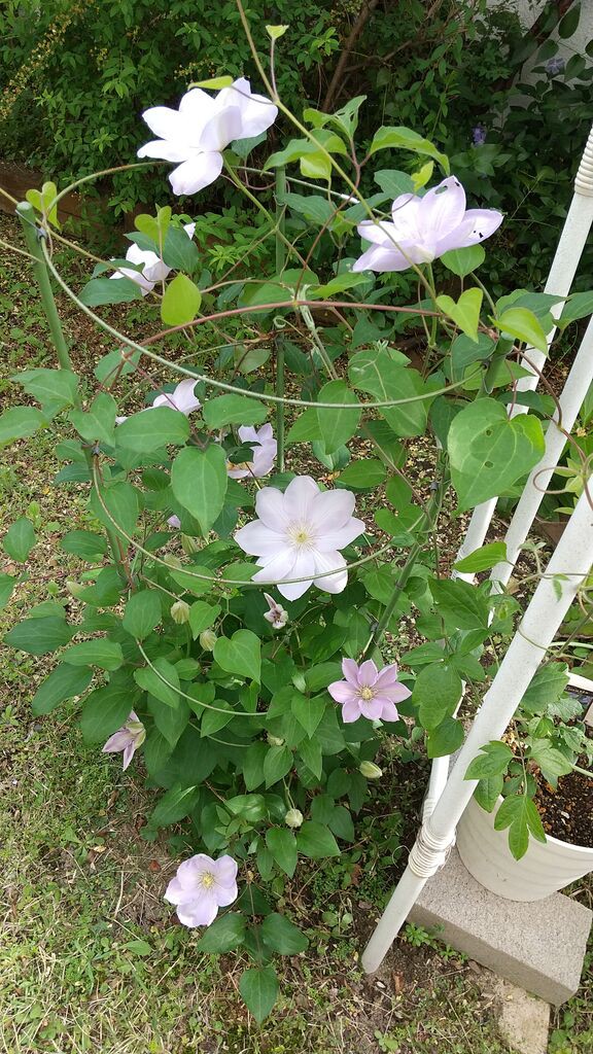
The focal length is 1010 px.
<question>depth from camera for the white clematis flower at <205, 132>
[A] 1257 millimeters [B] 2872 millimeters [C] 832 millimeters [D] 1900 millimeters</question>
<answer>C</answer>
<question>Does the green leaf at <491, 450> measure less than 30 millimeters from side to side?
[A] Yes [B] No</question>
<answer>B</answer>
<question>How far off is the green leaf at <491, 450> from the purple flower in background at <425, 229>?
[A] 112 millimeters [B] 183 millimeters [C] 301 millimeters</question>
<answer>B</answer>
